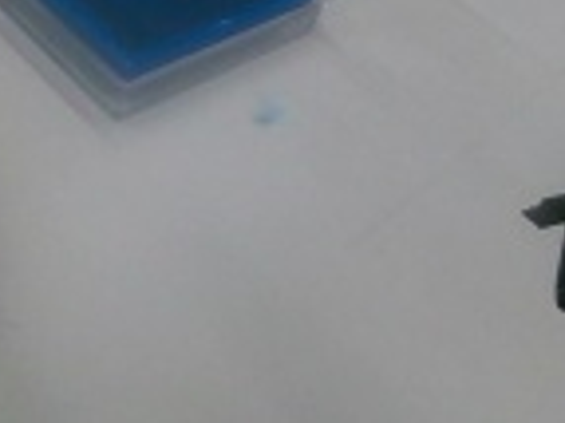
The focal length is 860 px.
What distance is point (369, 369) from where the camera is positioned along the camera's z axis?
208 mm

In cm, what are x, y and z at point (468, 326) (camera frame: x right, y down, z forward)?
(4.6, 2.9, 22.6)

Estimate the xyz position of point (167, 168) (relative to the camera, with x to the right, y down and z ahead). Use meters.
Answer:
(-0.031, -0.012, 0.228)

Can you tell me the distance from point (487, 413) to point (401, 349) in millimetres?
24

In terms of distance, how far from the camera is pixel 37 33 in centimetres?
23.9

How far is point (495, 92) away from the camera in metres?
0.298

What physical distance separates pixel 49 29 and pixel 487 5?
177 mm

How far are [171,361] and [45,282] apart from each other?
3.4 centimetres

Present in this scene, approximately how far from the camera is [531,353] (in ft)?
0.746

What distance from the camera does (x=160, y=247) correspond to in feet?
0.687

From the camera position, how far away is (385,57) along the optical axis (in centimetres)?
29.1

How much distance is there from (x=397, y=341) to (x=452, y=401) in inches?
0.73

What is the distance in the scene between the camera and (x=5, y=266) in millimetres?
192

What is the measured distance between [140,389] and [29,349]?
25mm

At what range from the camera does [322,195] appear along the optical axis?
0.239 metres

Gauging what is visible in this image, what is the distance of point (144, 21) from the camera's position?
0.240m

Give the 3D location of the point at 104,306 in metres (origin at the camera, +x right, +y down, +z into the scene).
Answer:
(-0.041, 0.021, 0.194)
